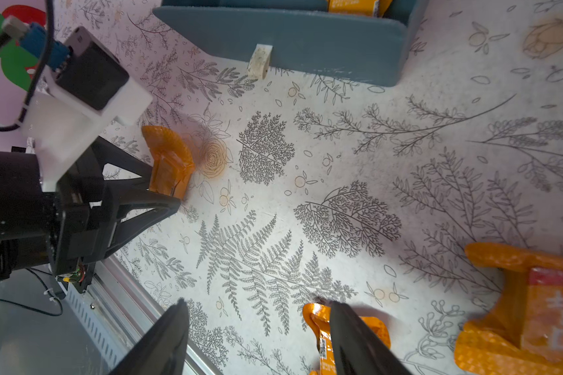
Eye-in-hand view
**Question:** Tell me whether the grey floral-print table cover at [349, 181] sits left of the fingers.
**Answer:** no

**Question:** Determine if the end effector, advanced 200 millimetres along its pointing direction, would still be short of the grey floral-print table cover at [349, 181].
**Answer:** no

